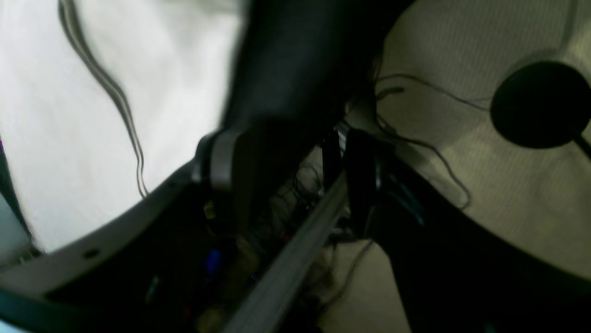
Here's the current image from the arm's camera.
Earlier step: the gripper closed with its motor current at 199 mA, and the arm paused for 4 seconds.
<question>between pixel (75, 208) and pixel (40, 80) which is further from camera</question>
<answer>pixel (75, 208)</answer>
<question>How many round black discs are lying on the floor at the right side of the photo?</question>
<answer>Just one.</answer>
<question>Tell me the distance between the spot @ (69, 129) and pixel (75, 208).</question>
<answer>14.8 centimetres</answer>
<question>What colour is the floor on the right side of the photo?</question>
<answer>The floor is a greyish beige.</answer>
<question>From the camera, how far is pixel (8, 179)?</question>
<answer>44.1 centimetres</answer>
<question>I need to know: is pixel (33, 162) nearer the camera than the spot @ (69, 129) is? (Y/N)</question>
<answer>N</answer>
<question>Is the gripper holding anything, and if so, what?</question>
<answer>No object can be clearly seen held between the gripper's jaws.</answer>
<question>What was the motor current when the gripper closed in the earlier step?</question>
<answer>199 mA</answer>
